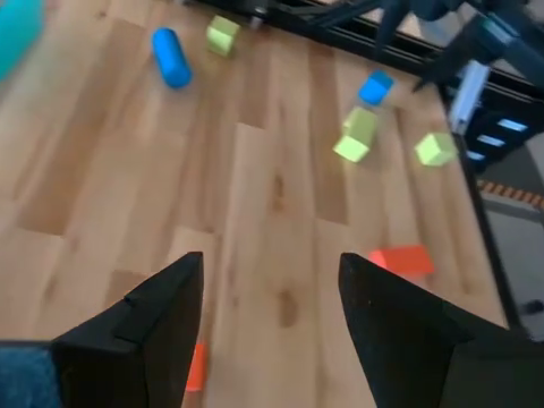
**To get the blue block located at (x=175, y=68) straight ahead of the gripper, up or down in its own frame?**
up

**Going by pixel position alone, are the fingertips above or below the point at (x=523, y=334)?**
above

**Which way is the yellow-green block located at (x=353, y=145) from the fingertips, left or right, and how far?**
right by 4.6 inches

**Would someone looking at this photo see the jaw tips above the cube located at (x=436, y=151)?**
no

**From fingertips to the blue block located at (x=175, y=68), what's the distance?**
13.5 inches

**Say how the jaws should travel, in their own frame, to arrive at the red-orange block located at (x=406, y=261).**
right by 6.1 inches / down by 4.9 inches / forward by 9.3 inches

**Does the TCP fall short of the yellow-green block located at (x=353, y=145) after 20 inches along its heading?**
no

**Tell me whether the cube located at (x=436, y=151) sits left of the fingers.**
no

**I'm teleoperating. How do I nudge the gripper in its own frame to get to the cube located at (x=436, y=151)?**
right by 9.2 inches / down by 1.4 inches / forward by 14.4 inches

